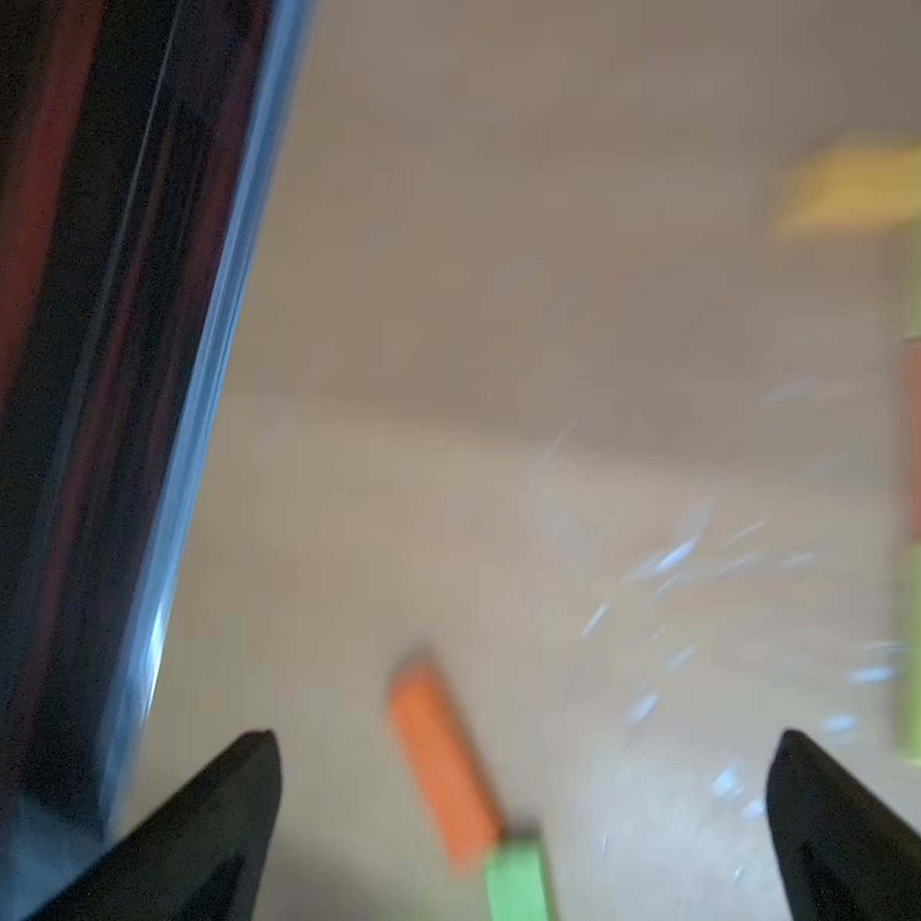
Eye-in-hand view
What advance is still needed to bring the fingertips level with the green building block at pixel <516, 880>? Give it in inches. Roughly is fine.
approximately 3 in
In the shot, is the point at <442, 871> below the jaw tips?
yes
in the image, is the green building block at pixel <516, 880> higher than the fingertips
no
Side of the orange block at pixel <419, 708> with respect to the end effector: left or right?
left
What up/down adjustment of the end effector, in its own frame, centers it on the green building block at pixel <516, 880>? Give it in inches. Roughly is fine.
down: 8 in
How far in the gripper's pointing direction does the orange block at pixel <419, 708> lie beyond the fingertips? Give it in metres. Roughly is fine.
approximately 0.13 m
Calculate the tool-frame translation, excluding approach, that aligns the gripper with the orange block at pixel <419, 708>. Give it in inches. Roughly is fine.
left: 2 in and down: 6 in
